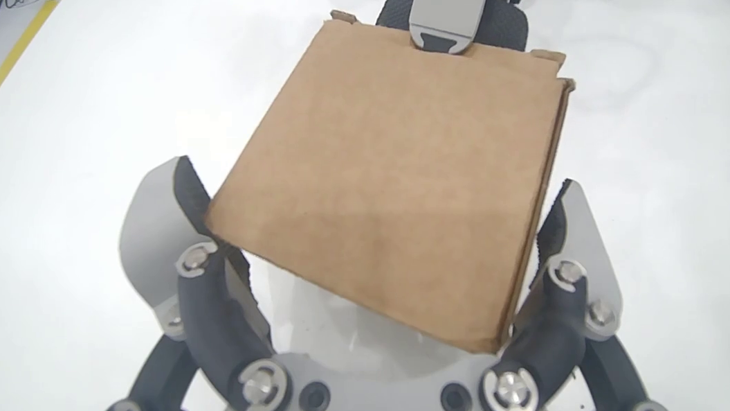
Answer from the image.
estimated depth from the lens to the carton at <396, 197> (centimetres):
8.7
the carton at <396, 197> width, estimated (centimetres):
8.3
